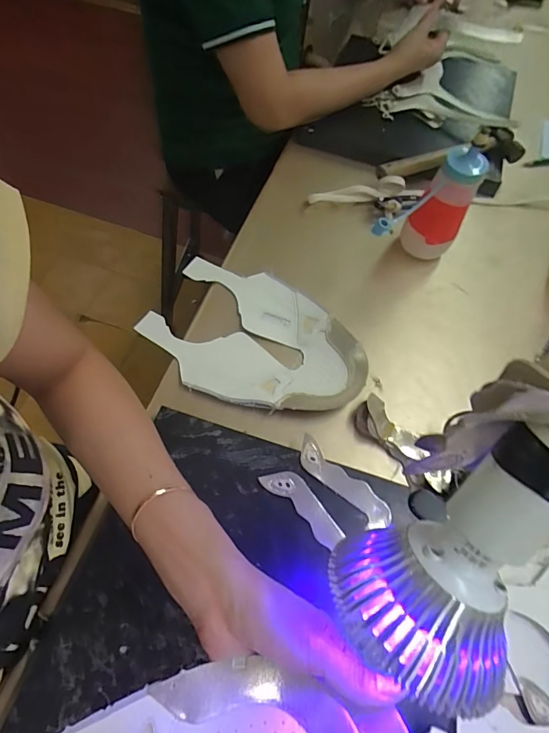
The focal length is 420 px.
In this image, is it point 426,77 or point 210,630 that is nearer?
point 210,630

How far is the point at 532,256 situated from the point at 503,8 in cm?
70.1

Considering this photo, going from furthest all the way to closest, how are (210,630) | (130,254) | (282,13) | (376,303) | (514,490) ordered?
(130,254)
(282,13)
(376,303)
(210,630)
(514,490)

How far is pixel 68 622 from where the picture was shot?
1.029ft

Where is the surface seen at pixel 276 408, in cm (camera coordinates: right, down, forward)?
(0.1, 4.5, 43.7)

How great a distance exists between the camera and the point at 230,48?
569mm

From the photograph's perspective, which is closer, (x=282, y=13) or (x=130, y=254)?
(x=282, y=13)

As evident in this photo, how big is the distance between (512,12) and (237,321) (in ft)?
3.30

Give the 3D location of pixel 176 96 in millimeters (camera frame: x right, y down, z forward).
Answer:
(-179, -484, 759)

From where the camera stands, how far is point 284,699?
9.60 inches

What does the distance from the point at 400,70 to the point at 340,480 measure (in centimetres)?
64.5

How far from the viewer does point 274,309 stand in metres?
0.51

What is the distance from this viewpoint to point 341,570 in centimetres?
22.7

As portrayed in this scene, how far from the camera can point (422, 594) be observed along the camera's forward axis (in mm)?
188

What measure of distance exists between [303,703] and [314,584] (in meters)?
0.11

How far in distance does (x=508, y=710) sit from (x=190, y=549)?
0.984 ft

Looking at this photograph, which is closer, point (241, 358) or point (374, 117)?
point (241, 358)

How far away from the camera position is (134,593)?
1.076ft

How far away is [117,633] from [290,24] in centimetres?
85.9

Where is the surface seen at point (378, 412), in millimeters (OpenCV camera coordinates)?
(108, 50, 452)

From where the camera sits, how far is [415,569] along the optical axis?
0.633 ft

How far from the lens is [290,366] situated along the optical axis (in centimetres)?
47.5

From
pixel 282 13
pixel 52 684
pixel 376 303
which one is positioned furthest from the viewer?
pixel 282 13
